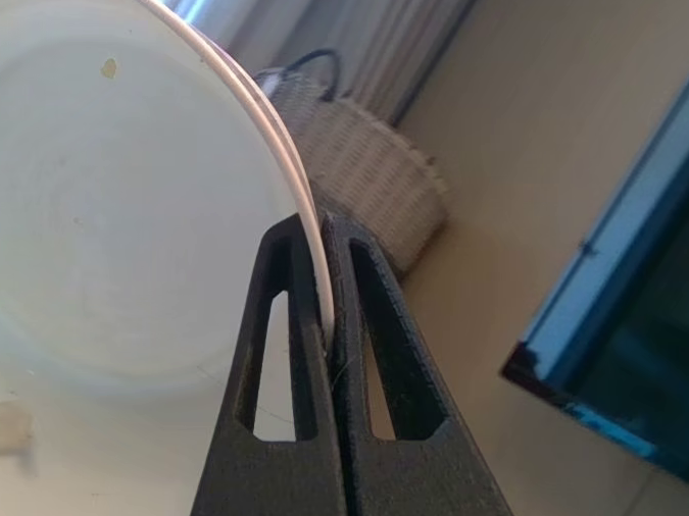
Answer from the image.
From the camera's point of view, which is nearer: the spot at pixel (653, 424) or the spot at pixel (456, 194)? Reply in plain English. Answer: The spot at pixel (653, 424), I think.
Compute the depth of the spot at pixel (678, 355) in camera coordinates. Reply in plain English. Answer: Estimated at 63.5 cm.
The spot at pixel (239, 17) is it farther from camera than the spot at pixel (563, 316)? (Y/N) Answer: Y
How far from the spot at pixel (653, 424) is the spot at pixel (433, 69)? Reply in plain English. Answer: It's about 102.1 cm.
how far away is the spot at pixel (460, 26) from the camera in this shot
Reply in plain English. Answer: The camera is 146.5 cm from the spot at pixel (460, 26).
